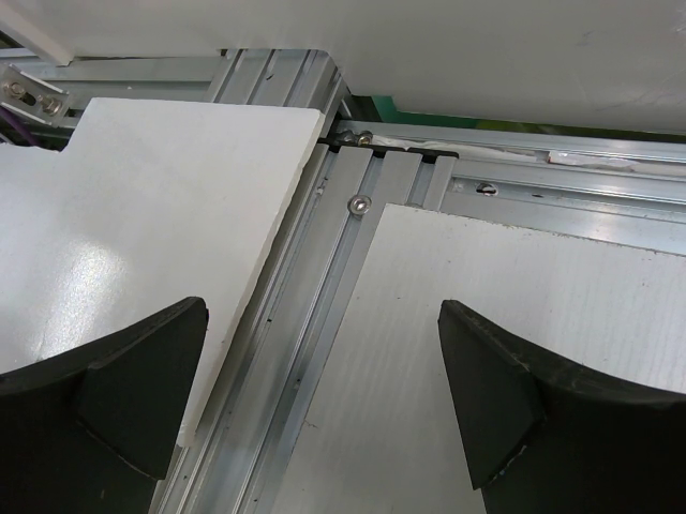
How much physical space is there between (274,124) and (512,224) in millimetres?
144

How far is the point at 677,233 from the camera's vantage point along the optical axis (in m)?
0.167

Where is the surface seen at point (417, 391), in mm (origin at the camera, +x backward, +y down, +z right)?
(-170, 53, 33)

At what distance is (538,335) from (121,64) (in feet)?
1.222

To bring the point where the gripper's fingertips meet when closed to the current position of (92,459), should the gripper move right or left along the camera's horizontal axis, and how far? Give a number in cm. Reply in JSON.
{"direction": "left", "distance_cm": 4.3}

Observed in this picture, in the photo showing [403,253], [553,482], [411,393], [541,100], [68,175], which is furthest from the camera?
[68,175]

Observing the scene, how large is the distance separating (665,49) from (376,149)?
5.31 inches

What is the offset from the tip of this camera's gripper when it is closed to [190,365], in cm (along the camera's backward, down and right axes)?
(1.2, 1.8, -4.2)

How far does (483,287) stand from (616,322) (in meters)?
0.048

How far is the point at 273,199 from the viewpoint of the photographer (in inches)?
8.97

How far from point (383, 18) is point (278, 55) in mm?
88

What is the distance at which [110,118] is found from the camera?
31.8 cm

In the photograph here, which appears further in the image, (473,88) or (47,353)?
(47,353)

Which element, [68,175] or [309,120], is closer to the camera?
[309,120]

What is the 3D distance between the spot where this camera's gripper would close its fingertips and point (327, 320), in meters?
0.069

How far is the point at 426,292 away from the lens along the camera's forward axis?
184 millimetres

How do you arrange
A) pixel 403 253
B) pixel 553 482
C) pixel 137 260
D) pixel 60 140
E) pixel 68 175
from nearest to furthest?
pixel 553 482, pixel 403 253, pixel 137 260, pixel 68 175, pixel 60 140

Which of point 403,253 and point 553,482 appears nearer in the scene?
point 553,482

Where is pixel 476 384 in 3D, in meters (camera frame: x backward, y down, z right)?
(-0.108, 0.032, 0.037)

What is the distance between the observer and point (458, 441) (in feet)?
0.517

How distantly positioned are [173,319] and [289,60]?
206 millimetres

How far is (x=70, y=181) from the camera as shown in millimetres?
311

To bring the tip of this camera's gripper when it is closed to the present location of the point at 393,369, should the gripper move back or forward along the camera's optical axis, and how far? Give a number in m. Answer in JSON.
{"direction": "forward", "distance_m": 0.027}

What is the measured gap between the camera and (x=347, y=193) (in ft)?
0.779

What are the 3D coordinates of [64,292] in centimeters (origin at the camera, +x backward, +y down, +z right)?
(-26.9, 2.1, -17.4)

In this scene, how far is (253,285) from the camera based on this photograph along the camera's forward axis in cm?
21.8

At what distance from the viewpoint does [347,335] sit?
7.48 inches
